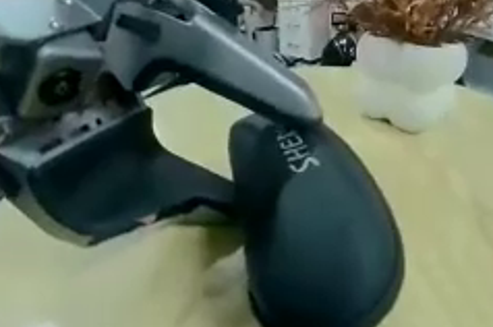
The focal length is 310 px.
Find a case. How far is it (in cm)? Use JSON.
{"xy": [317, 232], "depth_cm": 10.9}
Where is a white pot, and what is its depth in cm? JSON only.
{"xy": [411, 77], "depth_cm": 24.1}
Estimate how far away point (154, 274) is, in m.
0.165
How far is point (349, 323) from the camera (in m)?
0.100
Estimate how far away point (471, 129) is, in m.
0.284
